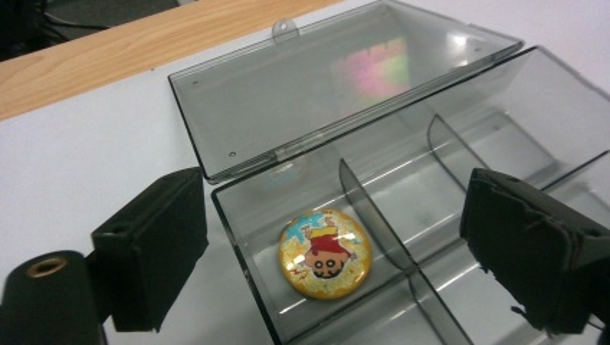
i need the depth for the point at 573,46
Approx. 8.9 inches
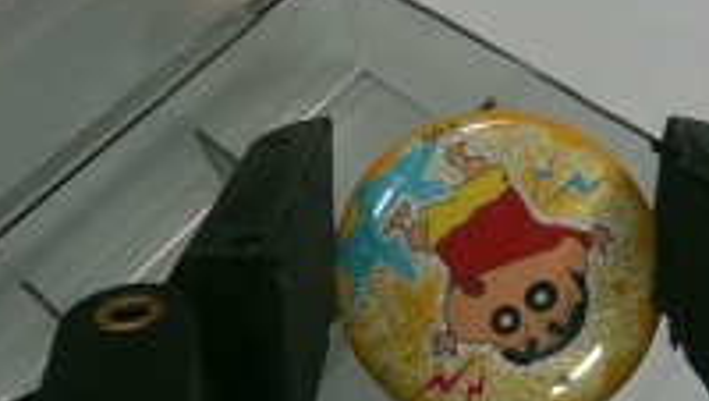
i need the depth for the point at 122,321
Approx. 2.8 inches
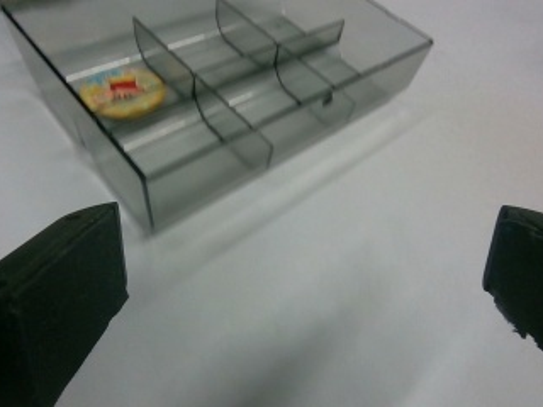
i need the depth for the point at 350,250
Approx. 6.9 inches
